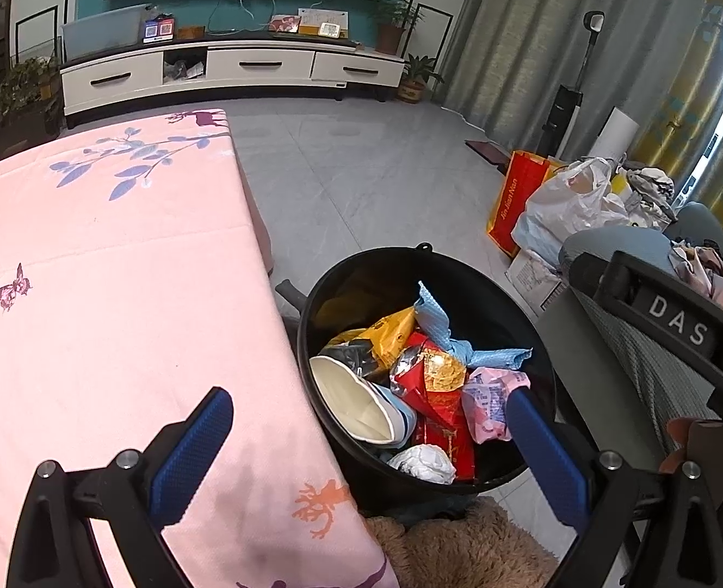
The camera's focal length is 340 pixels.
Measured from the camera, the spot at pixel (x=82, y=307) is 0.19 metres away.
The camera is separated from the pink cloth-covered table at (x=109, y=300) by 0.21 metres.
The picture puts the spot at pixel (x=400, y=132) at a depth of 1.63 metres.
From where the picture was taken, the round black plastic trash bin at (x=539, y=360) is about 0.27 metres away.
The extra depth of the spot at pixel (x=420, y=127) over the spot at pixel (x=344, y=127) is 0.27 metres.
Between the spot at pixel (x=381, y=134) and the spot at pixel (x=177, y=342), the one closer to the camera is the spot at pixel (x=177, y=342).
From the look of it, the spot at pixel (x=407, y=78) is 1.99 metres from the camera.
